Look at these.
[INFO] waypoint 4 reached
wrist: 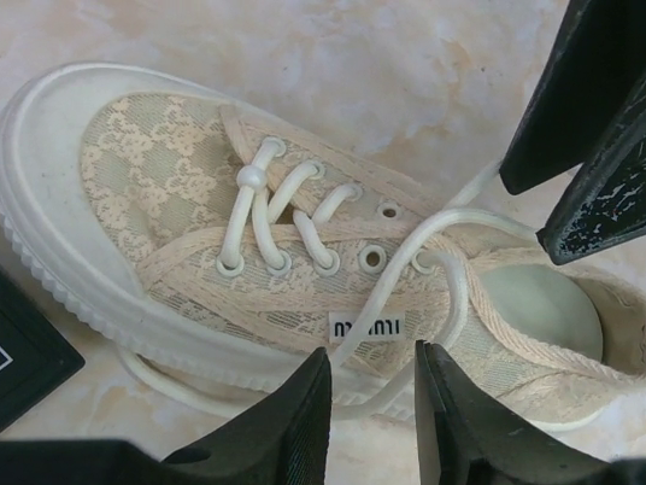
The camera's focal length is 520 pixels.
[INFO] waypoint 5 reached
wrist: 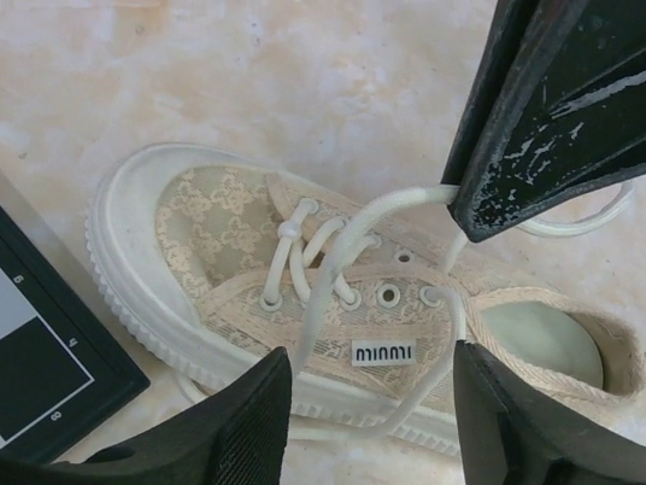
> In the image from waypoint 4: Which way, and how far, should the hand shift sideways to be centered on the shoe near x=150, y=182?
left: 3.1 inches
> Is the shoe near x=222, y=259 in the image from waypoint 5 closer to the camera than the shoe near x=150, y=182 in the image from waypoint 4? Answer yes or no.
no
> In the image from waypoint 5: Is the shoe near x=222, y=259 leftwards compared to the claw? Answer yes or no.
yes
